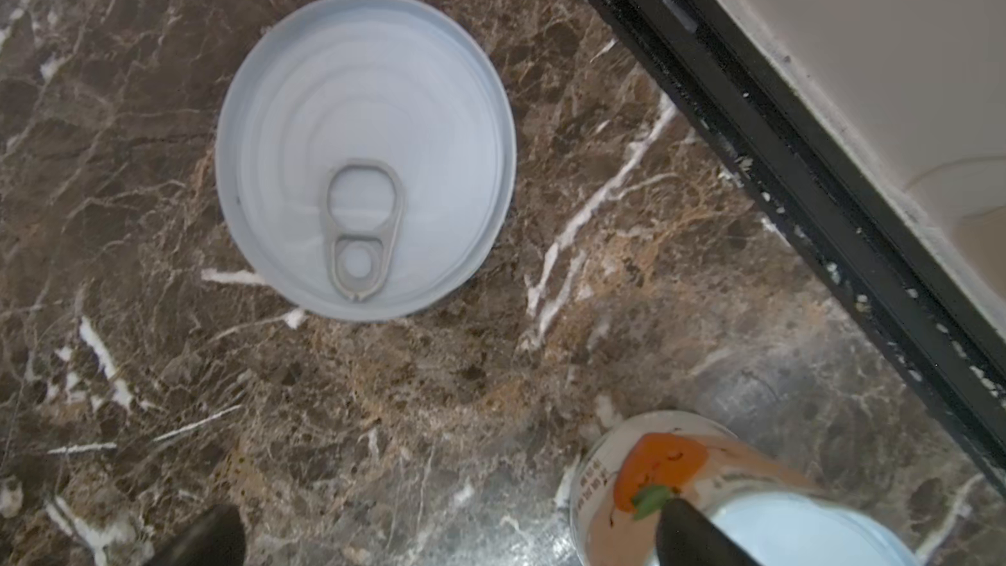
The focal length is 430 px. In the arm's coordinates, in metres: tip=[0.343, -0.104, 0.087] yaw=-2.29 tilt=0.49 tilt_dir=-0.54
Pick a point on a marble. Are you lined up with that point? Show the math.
Marble: at (79, 385)
Where the gripper would land: (461, 419)
Gap right in the image: about -0.159 m
Gap up in the image: about 0.010 m
Image right, in the arm's axes = (cos(yaw), sin(yaw)) = (cos(-2.29), sin(-2.29)) = (-0.659, -0.752)
Image up, in the arm's axes = (-sin(yaw), cos(yaw)) = (0.752, -0.659)
Move = gap right * image right + gap up * image up = -0.159 * (-0.659, -0.752) + 0.010 * (0.752, -0.659) = (0.112, 0.113) m
Target = tip + move = (0.343, -0.104) + (0.112, 0.113) = (0.455, 0.009) m
Length of the move = sqrt(0.112^2 + 0.113^2) = 0.159 m
Lined up (within 0.02 m)? 0.159 >= 0.02, so no
